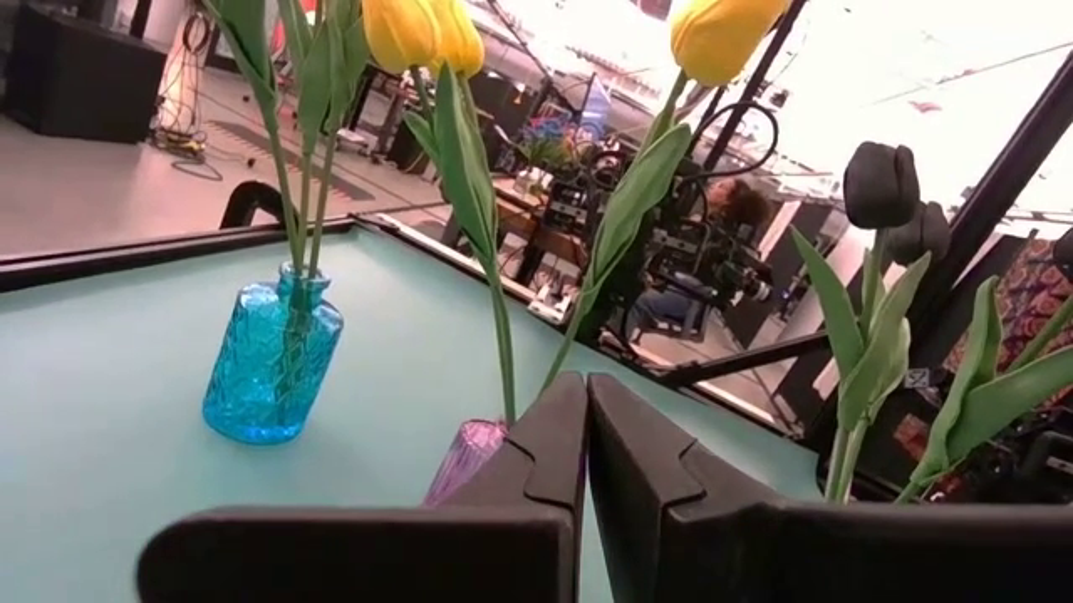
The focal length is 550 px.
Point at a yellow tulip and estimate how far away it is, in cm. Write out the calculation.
Pixel: (393, 47)
Edge pixels: (368, 36), (440, 36)
Span in the image = 440 - 368 = 72 px
Physical span ≈ 3.5 cm
Distance = focal length * physical span / span in the image = 550 * 3.5 / 72 = 26.7 cm
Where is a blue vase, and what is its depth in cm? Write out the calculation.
Pixel: (280, 337)
Edge pixels: (246, 443), (302, 276)
Span in the image = sqrt((302 - 246)^2 + (443 - 276)^2) = 176 px
Physical span ≈ 11.2 cm
Distance = focal length * physical span / span in the image = 550 * 11.2 / 176 = 35.0 cm
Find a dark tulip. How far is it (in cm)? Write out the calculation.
Pixel: (881, 185)
Edge pixels: (881, 144), (881, 226)
Span in the image = 226 - 144 = 82 px
Physical span ≈ 4.2 cm
Distance = focal length * physical span / span in the image = 550 * 4.2 / 82 = 28.2 cm
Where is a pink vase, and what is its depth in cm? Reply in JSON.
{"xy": [478, 438], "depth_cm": 33.0}
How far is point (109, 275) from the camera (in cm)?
42.3
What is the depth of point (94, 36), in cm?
276.4
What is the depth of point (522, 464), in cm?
6.7
